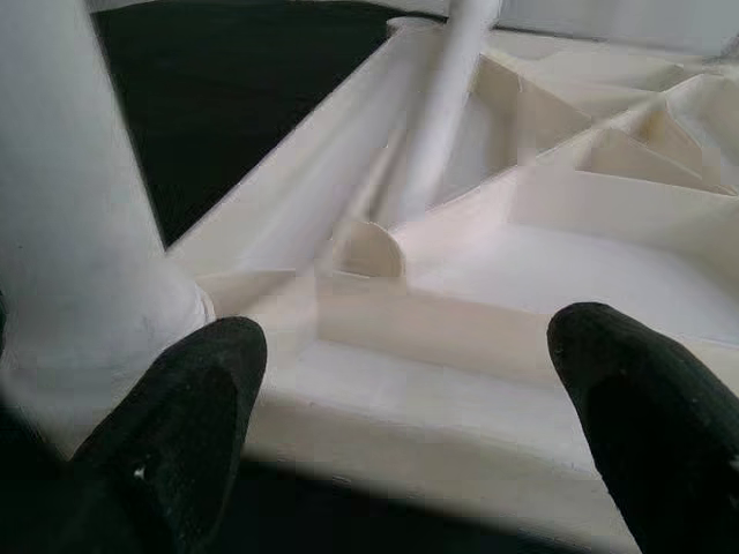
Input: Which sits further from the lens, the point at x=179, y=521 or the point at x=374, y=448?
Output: The point at x=374, y=448
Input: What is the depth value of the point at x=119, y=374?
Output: About 4.5 in
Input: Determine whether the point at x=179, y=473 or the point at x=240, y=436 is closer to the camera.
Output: The point at x=179, y=473
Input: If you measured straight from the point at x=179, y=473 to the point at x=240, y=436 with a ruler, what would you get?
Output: About 0.8 in
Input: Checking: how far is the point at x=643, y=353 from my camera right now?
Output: About 2.8 in
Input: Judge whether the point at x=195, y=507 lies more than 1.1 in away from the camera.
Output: Yes
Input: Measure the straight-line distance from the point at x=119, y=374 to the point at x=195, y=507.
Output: About 2.4 in
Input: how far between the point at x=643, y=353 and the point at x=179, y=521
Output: About 2.8 in
